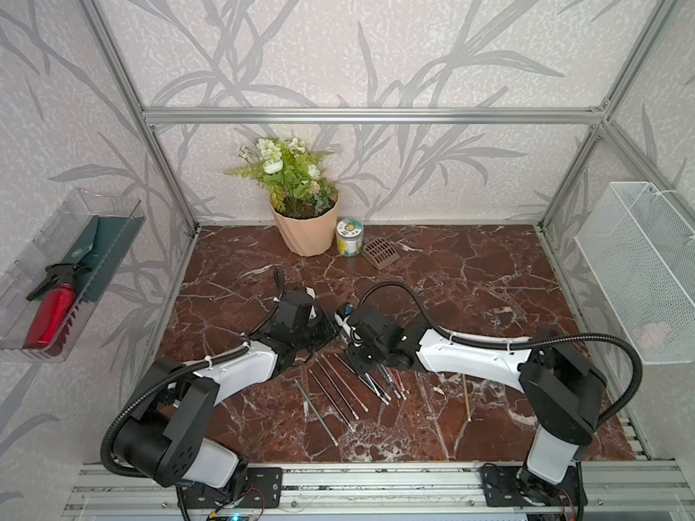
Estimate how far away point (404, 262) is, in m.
1.14
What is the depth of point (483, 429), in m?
0.83
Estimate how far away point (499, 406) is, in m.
0.86
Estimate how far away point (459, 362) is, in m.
0.56
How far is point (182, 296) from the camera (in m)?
1.06
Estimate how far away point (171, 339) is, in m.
0.97
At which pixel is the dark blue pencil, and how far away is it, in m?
(329, 398), 0.866 m
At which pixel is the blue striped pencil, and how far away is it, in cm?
(343, 399), 86.5 cm
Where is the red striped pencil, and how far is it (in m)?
(345, 384), 0.887 m
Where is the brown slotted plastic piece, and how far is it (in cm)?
(380, 253), 112.4 cm
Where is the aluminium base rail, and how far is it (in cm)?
(604, 485), 76.4 cm
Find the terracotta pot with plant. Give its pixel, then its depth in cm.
(304, 204), 105.9 cm
